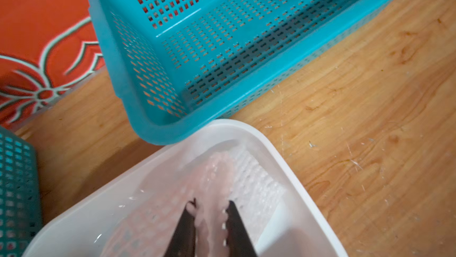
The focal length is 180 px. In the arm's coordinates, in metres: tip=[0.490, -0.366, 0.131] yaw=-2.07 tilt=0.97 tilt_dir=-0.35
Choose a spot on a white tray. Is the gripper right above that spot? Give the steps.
White tray: pixel (298, 246)
Where the gripper would land: (210, 209)
Offset right in the image: about 0.060 m
Offset up in the image: about -0.028 m
Image right, in the arm's axes = (cos(yaw), sin(yaw)) = (cos(-2.07), sin(-2.07)) = (-0.479, -0.878)
Image up, in the arm's axes = (-sin(yaw), cos(yaw)) = (0.878, -0.479)
Move = offset right * image right + offset up * image up = 0.060 * (-0.479, -0.878) + (-0.028) * (0.878, -0.479) = (-0.053, -0.039) m
Target = tip + move = (0.490, -0.366) + (-0.053, -0.039) = (0.437, -0.405) m
Distance to move = sqrt((-0.053)^2 + (-0.039)^2) = 0.066 m
Lined up (within 0.02 m)? 0.066 >= 0.02, so no
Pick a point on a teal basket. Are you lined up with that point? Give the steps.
Teal basket: pixel (201, 40)
Where the gripper would land: (210, 209)
Offset right in the image: about -0.036 m
Offset up in the image: about 0.229 m
Image right, in the arm's axes = (cos(yaw), sin(yaw)) = (cos(-2.07), sin(-2.07)) = (-0.479, -0.878)
Image up, in the arm's axes = (-sin(yaw), cos(yaw)) = (0.878, -0.479)
Move = offset right * image right + offset up * image up = -0.036 * (-0.479, -0.878) + 0.229 * (0.878, -0.479) = (0.218, -0.078) m
Target = tip + move = (0.490, -0.366) + (0.218, -0.078) = (0.708, -0.444) m
Distance to move = sqrt(0.218^2 + (-0.078)^2) = 0.232 m
Lined up (within 0.02 m)? 0.232 >= 0.02, so no
